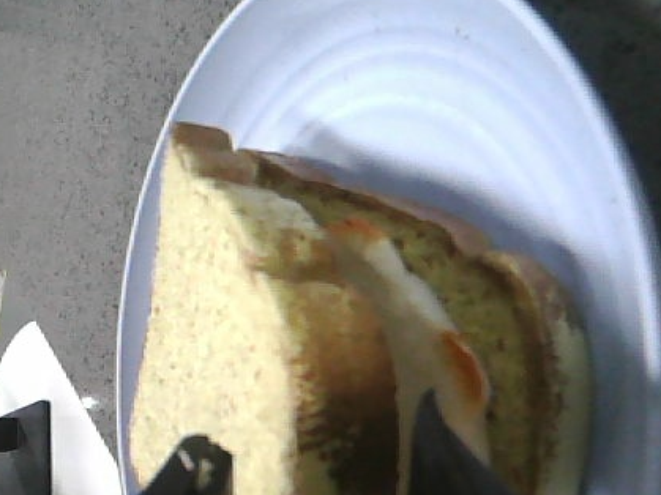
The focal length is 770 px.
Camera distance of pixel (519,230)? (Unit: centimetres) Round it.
18 centimetres.
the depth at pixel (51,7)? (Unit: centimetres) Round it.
49 centimetres.
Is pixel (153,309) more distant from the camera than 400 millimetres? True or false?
False.
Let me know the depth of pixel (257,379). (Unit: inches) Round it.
5 inches.
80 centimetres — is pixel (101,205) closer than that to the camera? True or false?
True.
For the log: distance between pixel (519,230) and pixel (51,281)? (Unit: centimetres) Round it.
34 centimetres.
